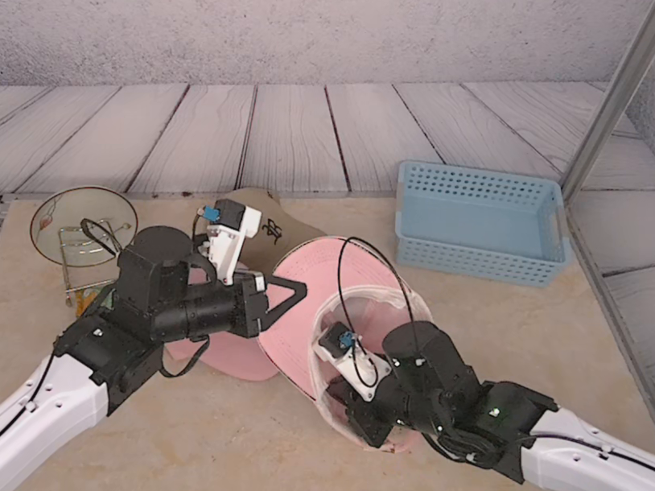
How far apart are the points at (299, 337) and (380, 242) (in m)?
0.50
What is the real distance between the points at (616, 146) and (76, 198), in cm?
97.3
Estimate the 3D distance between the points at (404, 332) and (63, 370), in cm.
34.4
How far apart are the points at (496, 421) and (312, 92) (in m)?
0.68
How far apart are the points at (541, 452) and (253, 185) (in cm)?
82.5
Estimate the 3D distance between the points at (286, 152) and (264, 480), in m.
0.60
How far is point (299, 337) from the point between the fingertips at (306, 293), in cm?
5.2
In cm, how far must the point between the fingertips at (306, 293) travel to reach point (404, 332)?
12.2
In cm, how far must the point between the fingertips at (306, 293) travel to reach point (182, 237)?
18.5
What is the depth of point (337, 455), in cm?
89.1
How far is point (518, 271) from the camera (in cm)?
105.4
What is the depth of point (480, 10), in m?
0.97
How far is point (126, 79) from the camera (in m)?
1.07
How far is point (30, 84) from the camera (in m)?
1.07
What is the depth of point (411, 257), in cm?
109.0
